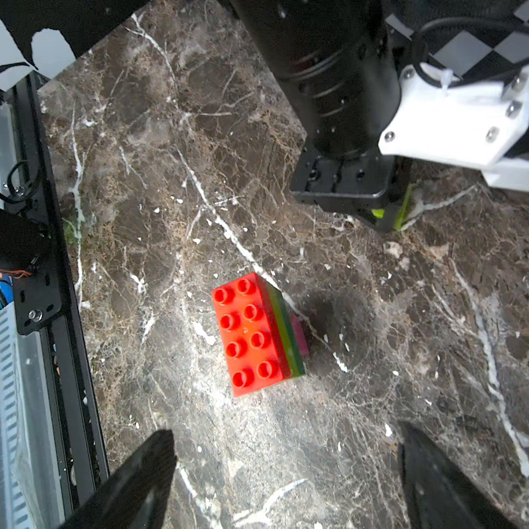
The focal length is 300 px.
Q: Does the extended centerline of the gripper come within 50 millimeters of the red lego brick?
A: yes
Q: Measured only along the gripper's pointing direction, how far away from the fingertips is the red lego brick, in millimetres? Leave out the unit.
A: 73
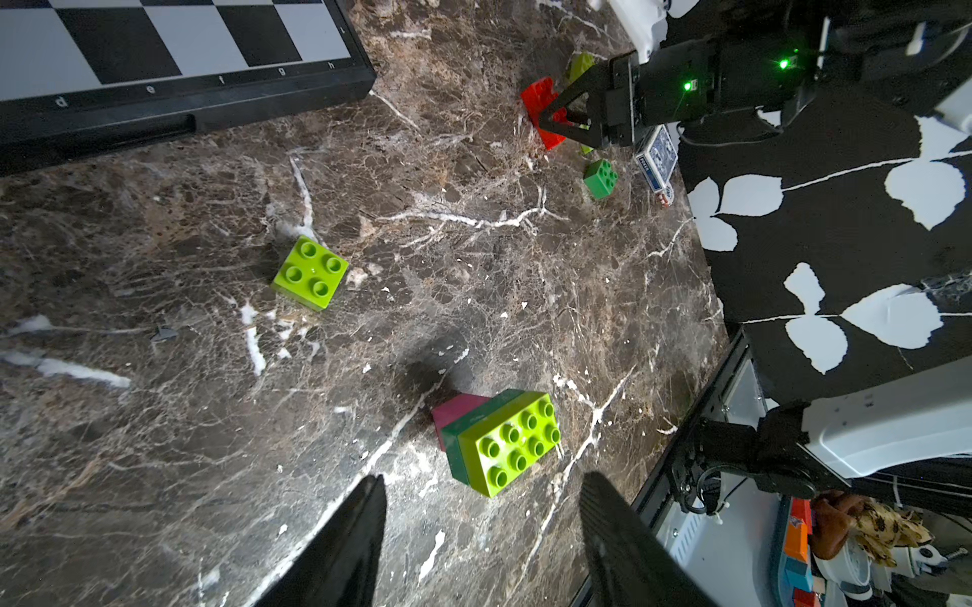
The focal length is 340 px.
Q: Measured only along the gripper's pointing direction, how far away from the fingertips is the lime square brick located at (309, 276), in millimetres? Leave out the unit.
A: 123
